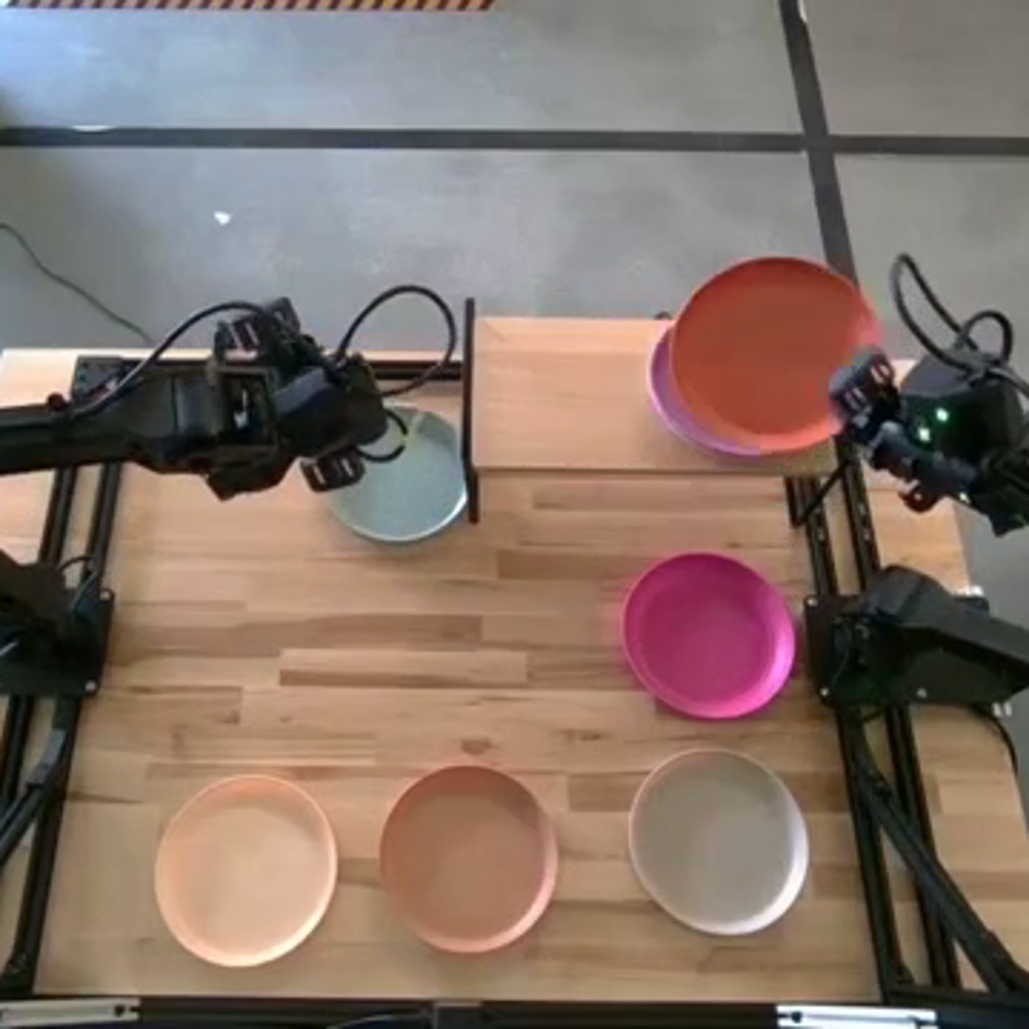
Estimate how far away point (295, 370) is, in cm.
81.3
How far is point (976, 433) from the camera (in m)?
0.677
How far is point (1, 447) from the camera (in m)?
0.646
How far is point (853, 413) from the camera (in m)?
0.780
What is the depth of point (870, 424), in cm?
80.2
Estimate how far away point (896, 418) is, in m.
0.785
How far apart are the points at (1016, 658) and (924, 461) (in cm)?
22.9
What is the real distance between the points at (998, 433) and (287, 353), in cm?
57.5
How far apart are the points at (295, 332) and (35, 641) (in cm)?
42.4
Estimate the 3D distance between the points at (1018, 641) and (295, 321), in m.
0.716
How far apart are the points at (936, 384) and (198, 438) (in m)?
0.546
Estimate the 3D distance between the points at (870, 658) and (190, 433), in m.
0.719
